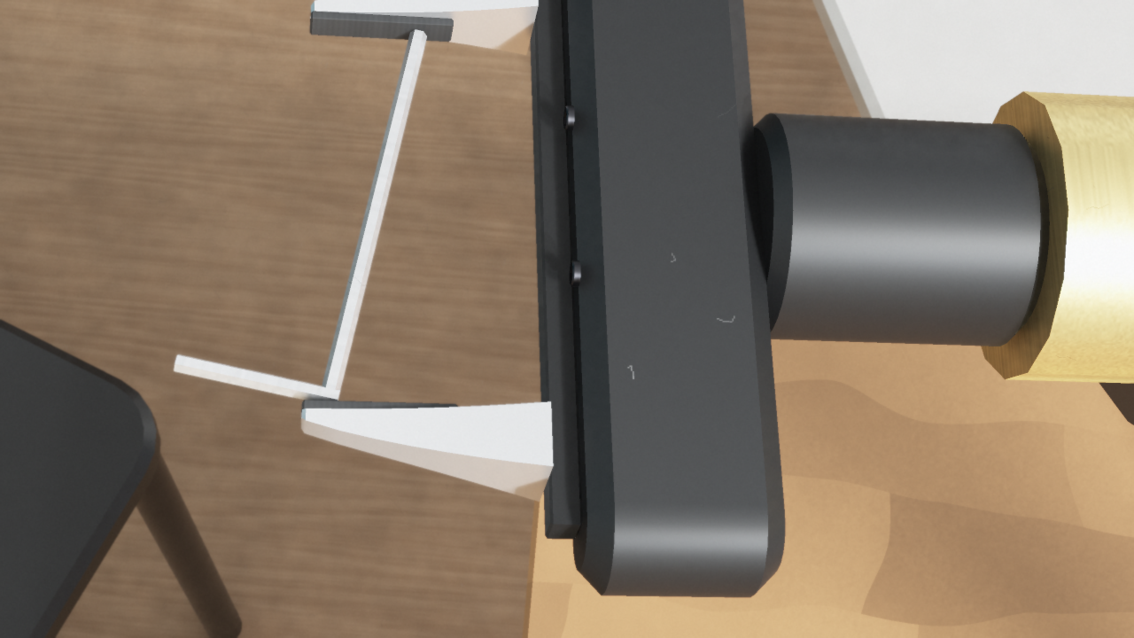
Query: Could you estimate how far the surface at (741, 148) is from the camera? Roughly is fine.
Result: 415 mm
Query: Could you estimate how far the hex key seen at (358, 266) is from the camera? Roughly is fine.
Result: 405 mm
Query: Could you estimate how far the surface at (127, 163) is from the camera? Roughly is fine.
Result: 1794 mm
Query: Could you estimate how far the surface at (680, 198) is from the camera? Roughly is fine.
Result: 408 mm
